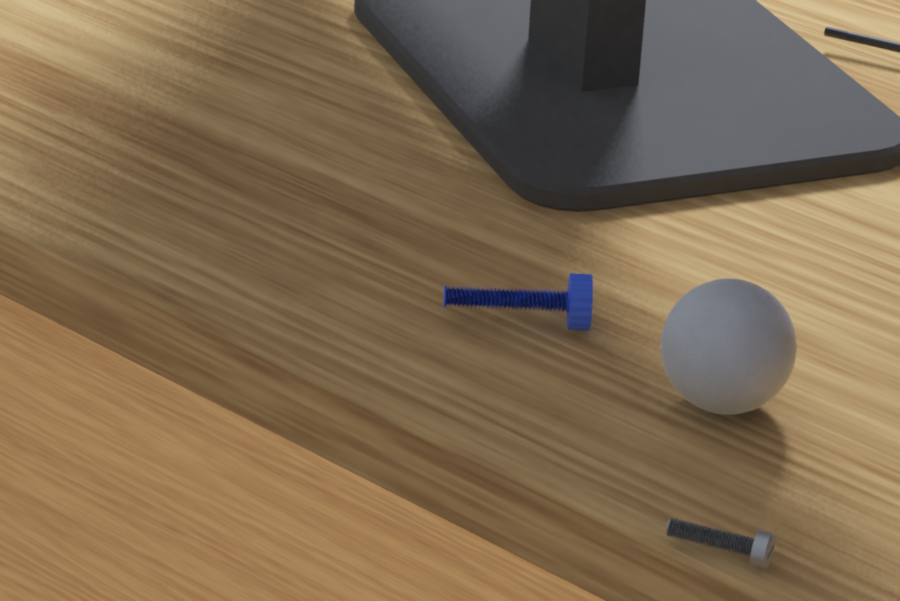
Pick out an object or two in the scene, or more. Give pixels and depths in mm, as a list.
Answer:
- bolt (568, 300): 929 mm

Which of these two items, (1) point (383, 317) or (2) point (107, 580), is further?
(2) point (107, 580)

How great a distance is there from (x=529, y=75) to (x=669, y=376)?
0.820ft

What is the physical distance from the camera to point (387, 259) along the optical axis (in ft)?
3.197

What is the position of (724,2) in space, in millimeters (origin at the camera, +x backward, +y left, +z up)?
(-1178, -119, 129)

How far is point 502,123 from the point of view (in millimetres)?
1057

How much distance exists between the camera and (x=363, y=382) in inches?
35.31

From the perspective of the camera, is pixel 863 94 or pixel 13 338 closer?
pixel 863 94

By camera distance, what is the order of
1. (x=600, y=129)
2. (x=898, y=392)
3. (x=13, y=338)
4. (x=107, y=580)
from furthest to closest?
(x=13, y=338)
(x=107, y=580)
(x=600, y=129)
(x=898, y=392)

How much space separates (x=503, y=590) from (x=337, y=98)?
3.401ft

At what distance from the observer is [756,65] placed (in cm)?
111.9

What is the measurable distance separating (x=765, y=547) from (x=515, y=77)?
1.118 feet

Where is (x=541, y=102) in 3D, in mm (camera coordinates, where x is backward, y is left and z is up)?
(-1077, -36, 78)

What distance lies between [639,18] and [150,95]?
0.197m

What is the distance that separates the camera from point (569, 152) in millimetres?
1037

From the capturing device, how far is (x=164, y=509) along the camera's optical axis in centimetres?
215.9

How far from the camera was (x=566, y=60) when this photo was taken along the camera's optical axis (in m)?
1.097

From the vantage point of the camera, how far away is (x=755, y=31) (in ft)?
3.778
